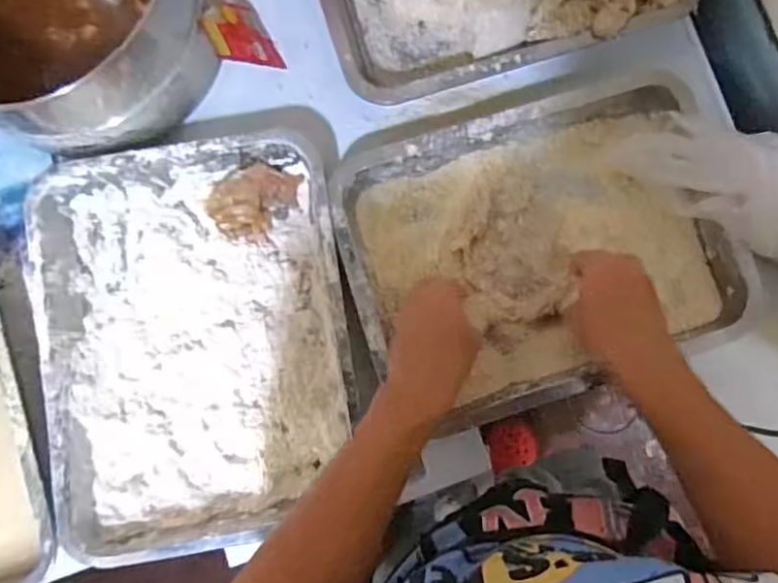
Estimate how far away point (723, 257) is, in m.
0.56
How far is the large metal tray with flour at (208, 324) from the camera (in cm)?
56.9
